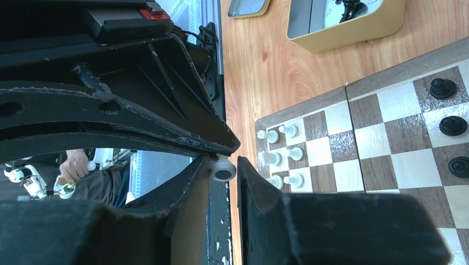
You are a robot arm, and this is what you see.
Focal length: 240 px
**Question:** I need the approach-axis distance from the fingertips to the board at [375, 144]. Tell me briefly.
**Answer:** 2.1 inches or so.

**Question:** Where does the white pawn at [271, 135] sit laterally compared with the fingertips? Tell me briefly.
**Answer:** Maybe 2.3 inches to the right.

**Question:** Left or right: which way must the jaws travel to line up with the board at [375, 144]? Tell me briefly.
**Answer:** Hmm, right.

**Question:** Along the viewing direction, how far away is the white pawn at [271, 135]? Tell me briefly.
**Answer:** 12.6 inches.

